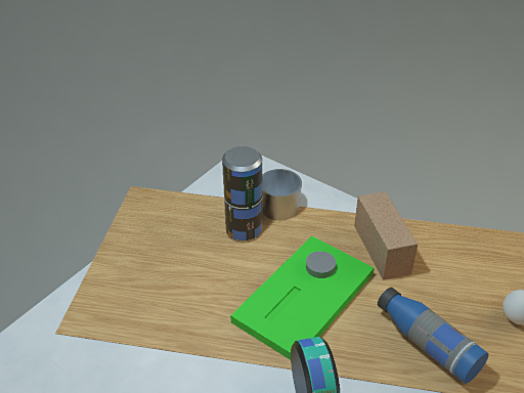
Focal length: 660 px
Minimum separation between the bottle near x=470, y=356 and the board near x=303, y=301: 37 mm
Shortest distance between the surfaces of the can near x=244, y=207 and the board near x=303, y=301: 65 mm
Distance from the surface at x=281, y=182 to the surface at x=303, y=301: 222 mm
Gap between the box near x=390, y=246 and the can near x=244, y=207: 133 mm
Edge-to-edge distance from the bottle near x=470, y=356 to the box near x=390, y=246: 38 mm
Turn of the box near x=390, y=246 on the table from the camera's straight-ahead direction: 14 degrees
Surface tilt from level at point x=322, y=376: 32 degrees
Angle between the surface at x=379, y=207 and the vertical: 90 degrees
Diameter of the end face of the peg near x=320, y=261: 39 mm
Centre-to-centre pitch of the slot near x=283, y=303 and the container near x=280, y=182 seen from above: 196 mm
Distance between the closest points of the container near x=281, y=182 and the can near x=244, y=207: 12 mm
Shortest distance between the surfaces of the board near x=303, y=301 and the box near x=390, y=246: 9 mm
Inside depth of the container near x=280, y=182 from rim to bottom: 46 mm
